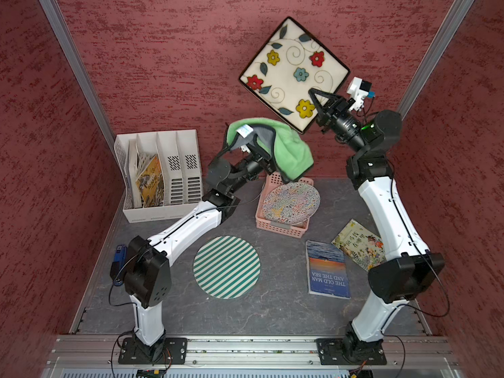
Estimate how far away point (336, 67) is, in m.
0.614
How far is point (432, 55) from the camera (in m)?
0.804
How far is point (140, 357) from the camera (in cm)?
68.7
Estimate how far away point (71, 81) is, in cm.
83.5
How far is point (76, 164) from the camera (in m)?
0.859
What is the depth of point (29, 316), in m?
0.668
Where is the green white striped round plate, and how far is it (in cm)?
(225, 267), 92.8 cm
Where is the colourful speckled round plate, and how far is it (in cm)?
(288, 203), 107.4 cm
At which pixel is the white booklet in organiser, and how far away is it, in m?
(132, 162), 0.952 m
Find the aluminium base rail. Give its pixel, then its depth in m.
(203, 354), 0.762 m
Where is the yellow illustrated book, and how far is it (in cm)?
(151, 182), 100.4 cm
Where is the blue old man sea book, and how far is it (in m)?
(326, 262), 0.934 m
